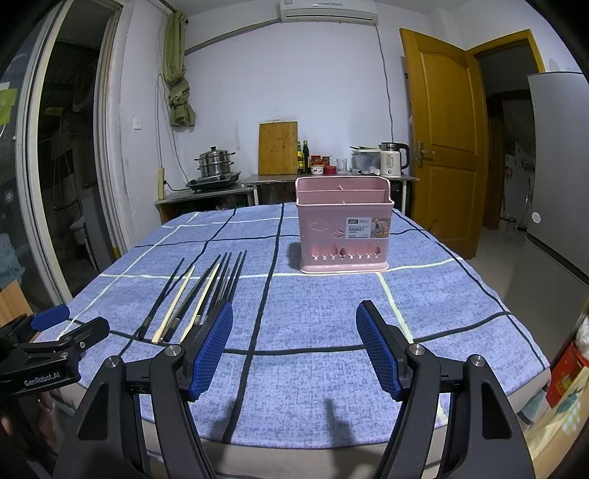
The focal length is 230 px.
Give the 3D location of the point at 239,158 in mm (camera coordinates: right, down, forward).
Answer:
(-438, -737, 1737)

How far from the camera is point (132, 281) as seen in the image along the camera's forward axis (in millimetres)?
350

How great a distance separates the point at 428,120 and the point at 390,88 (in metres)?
0.503

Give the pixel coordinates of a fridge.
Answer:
(552,221)

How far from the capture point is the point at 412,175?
4.634 ft

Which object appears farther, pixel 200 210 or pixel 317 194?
pixel 200 210

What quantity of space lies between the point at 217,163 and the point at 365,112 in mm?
1243

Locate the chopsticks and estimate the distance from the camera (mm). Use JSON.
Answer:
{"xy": [203, 298], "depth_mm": 302}

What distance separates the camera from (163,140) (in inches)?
54.90

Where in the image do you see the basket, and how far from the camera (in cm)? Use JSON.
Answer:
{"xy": [344, 228], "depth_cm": 32.4}

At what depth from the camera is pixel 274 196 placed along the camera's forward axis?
1698 millimetres

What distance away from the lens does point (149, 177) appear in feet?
4.202

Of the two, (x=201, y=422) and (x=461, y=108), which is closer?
(x=201, y=422)

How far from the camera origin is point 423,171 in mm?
1370

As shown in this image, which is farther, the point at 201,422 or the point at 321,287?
the point at 321,287

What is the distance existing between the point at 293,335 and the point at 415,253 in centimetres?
28.2

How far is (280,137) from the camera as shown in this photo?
5.309ft

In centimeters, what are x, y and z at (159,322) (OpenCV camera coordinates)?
(-17.6, 10.0, 25.3)

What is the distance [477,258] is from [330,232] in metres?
2.162

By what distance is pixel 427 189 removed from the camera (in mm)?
1423
